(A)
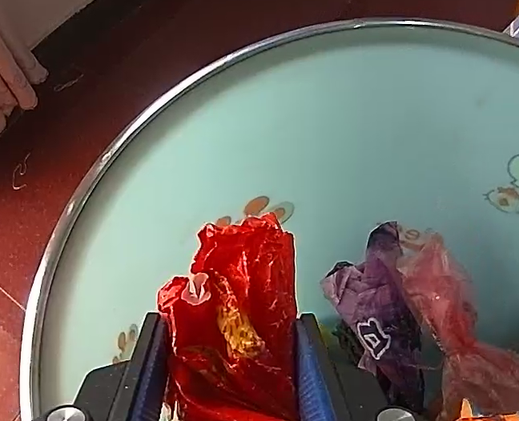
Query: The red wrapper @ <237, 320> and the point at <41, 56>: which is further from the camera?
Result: The point at <41, 56>.
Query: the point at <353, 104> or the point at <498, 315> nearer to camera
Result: The point at <353, 104>.
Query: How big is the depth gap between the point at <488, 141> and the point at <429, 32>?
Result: 0.028 m.
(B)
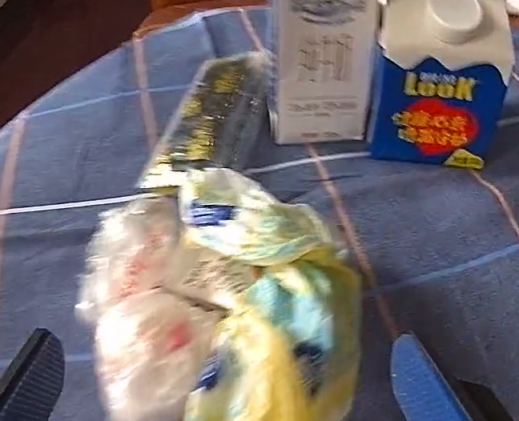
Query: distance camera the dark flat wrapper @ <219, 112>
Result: 0.287 m.
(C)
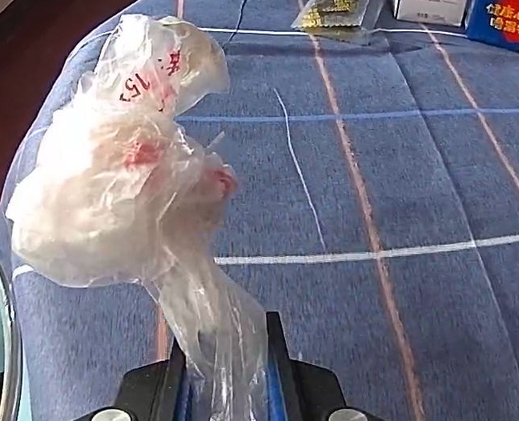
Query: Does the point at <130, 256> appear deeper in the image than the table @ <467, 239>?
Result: No.
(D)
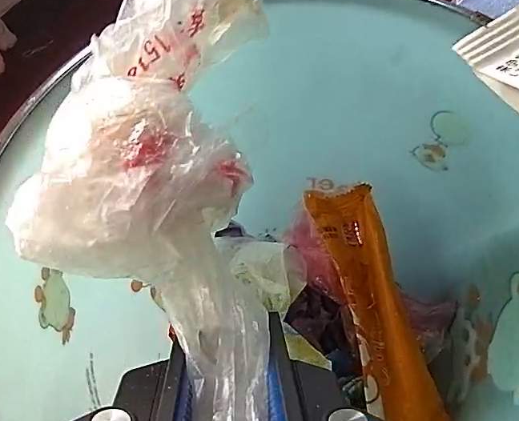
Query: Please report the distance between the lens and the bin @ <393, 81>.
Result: 0.206 m.
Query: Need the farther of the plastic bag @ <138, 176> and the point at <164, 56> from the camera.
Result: The point at <164, 56>.
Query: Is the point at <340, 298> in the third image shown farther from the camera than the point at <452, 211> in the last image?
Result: No.
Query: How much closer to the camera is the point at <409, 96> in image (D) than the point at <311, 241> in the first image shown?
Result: 0.052 m.
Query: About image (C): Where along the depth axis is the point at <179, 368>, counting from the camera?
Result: 0.096 m.
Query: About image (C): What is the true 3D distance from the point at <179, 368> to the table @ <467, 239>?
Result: 0.168 m.
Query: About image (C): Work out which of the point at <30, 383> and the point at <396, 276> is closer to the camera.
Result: The point at <30, 383>.
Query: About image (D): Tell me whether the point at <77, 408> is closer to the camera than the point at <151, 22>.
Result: No.
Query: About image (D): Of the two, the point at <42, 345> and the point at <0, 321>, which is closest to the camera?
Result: The point at <0, 321>.
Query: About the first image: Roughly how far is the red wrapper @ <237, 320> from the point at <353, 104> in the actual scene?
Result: 0.115 m.
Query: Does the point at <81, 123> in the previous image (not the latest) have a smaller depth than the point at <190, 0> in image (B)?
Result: Yes.
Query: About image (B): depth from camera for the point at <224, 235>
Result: 0.185 m.
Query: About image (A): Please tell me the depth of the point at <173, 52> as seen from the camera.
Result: 1.114 m.
